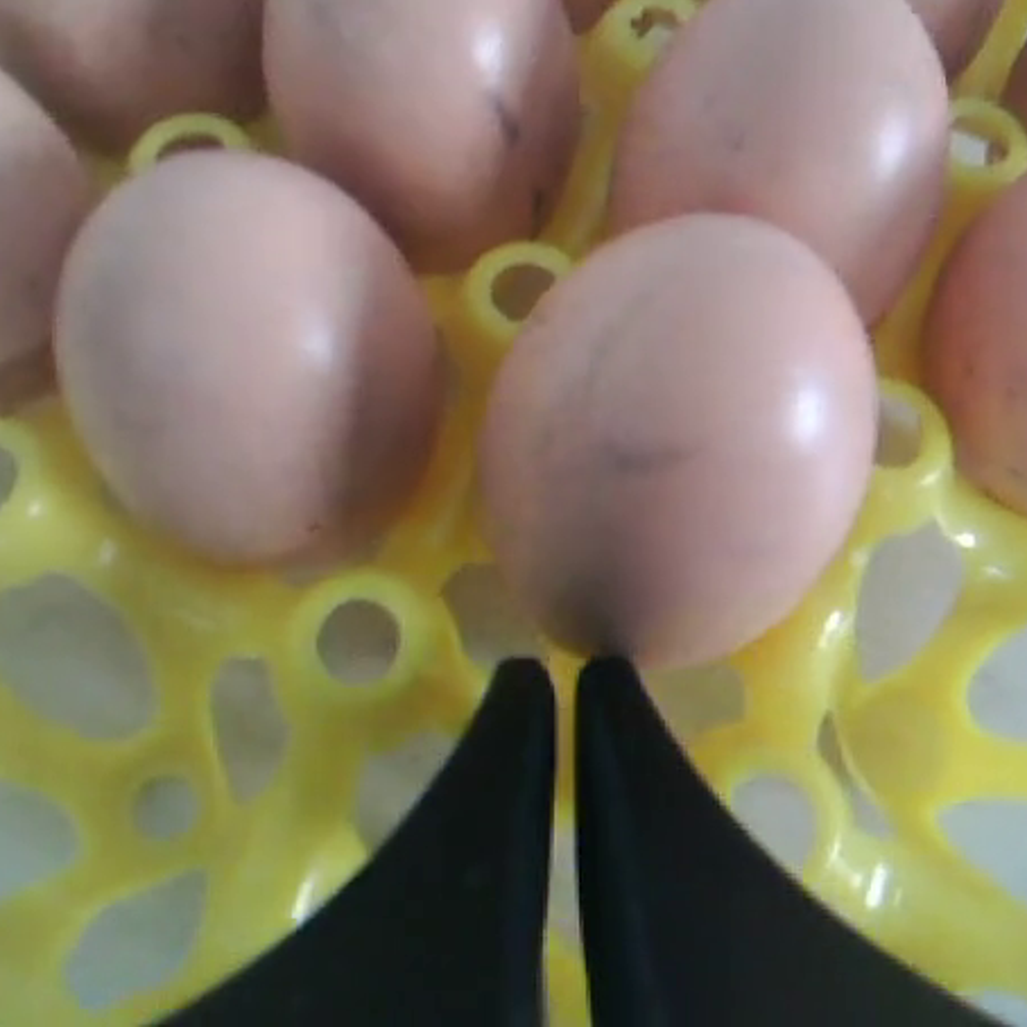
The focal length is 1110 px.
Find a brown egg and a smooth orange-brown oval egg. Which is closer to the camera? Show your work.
Brown egg: pixel (679, 433), depth ≈ 10.5 cm
Smooth orange-brown oval egg: pixel (421, 75), depth ≈ 13.1 cm
Depths: 10.5 < 13.1
Closer to the camera: brown egg
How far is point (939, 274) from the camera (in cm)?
14.2
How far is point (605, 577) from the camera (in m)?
0.112
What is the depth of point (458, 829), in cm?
8.3
